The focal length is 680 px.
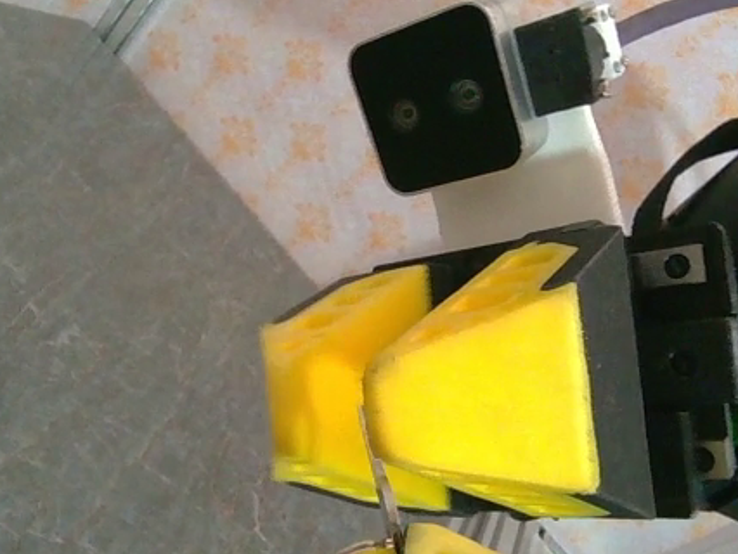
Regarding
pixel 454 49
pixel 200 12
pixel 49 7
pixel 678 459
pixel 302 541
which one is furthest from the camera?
pixel 200 12

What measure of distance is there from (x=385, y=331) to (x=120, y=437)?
0.373 metres

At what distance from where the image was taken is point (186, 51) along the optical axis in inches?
33.69

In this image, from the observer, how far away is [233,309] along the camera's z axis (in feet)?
2.123

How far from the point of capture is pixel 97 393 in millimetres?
462

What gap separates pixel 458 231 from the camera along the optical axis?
0.196 meters

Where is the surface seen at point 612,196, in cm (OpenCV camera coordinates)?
(6.5, -2.1, 18.0)

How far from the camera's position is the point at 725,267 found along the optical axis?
0.153m

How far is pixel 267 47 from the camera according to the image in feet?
2.688

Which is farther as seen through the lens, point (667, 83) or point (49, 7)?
point (49, 7)

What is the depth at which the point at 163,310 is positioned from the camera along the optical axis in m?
0.572

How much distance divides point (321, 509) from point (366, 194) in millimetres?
391

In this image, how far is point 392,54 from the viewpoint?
17.3 centimetres

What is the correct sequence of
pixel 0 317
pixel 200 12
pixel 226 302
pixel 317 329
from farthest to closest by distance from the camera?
pixel 200 12 → pixel 226 302 → pixel 0 317 → pixel 317 329

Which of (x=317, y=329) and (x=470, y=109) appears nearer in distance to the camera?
(x=317, y=329)

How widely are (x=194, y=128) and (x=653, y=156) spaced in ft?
1.784

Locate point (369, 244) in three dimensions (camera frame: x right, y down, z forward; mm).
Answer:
(2, -37, 819)

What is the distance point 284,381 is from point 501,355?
34 mm

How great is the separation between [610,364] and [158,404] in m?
0.432

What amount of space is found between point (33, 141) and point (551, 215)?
0.546 metres

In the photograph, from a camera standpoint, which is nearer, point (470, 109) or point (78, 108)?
point (470, 109)

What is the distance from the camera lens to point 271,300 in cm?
70.8

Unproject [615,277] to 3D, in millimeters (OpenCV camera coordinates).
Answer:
(47, 0, 127)
